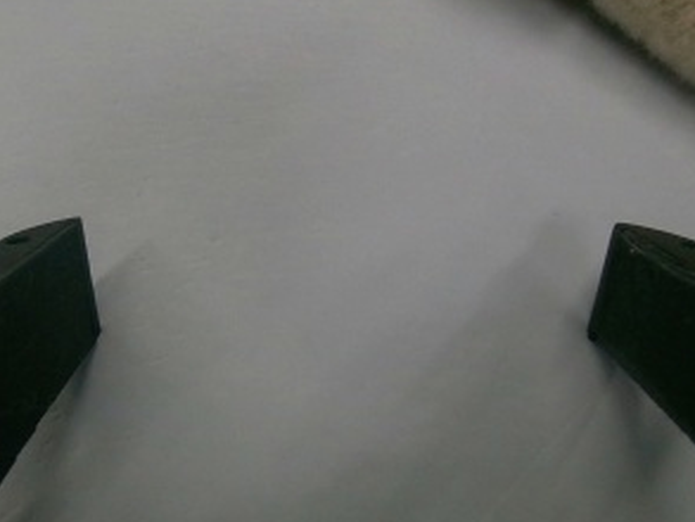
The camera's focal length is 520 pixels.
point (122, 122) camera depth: 0.112 metres
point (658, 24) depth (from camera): 0.127 metres
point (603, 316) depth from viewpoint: 0.092 metres
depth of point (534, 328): 0.103 metres
